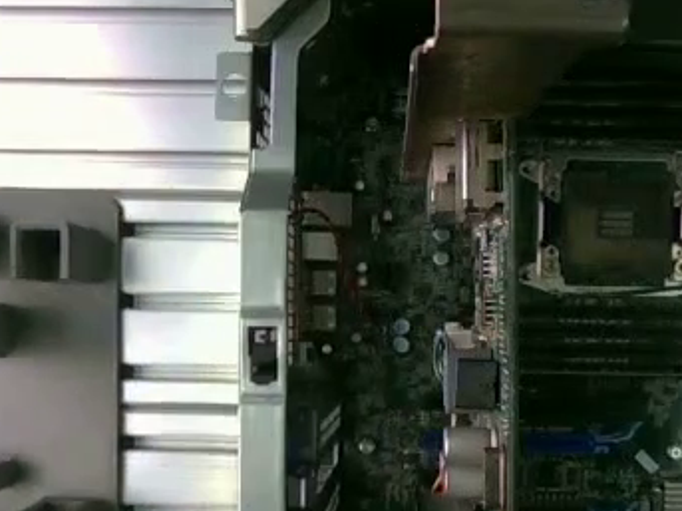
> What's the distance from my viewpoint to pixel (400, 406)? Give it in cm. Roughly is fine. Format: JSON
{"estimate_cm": 41}
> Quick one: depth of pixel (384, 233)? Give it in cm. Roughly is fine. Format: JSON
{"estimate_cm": 42}
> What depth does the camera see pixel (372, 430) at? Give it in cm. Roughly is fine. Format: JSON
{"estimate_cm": 41}
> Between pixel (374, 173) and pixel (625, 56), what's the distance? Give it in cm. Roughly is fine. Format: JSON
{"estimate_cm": 14}
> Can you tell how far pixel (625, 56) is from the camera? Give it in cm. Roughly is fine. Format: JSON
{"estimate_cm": 41}
